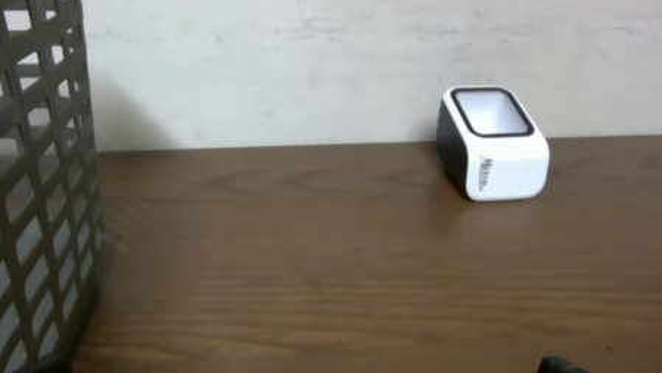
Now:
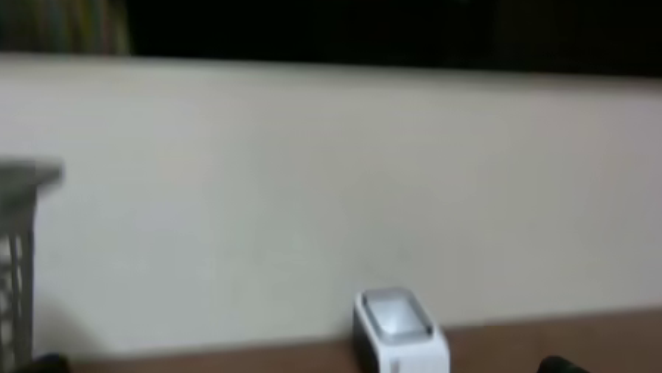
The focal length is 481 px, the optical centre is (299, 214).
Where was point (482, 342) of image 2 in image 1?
[585, 153]
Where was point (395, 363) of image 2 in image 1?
[486, 160]
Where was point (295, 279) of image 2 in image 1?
[375, 72]
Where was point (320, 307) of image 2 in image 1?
[401, 107]
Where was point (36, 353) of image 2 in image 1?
[105, 142]
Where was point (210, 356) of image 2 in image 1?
[279, 153]
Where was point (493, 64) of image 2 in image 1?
out of view
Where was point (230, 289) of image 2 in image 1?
[302, 81]
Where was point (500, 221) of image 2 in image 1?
[633, 9]
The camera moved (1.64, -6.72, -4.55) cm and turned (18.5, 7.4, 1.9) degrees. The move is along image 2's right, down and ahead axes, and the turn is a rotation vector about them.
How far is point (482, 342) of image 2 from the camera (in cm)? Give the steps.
Match in image 1: (585, 153)
Lens distortion: small
Without the rotation = (585, 153) rotated by (-18.5, -7.4, -1.9) degrees = (509, 301)
Disparity in y = 301 - 342 = -41 px
Pixels from centre = 301 - 214 = 87 px
Depth = (focal length * move down - pixels from centre * move ahead) / disparity = (481 * (-6.72) - 87 * (-4.55)) / (-41) = (-3232.32 - (-395.85)) / (-41) = -2836.47 / (-41) = 69.2 cm
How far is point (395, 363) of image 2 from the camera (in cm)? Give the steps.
Match in image 1: (486, 160)
Lens distortion: small
Without the rotation = (486, 160) rotated by (-18.5, -7.4, -1.9) degrees = (420, 311)
Disparity in y = 311 - 363 = -52 px
Pixels from centre = 311 - 214 = 97 px
Depth = (focal length * move down - pixels from centre * move ahead) / disparity = (481 * (-6.72) - 97 * (-4.55)) / (-52) = (-3232.32 - (-441.35)) / (-52) = -2790.97 / (-52) = 53.7 cm
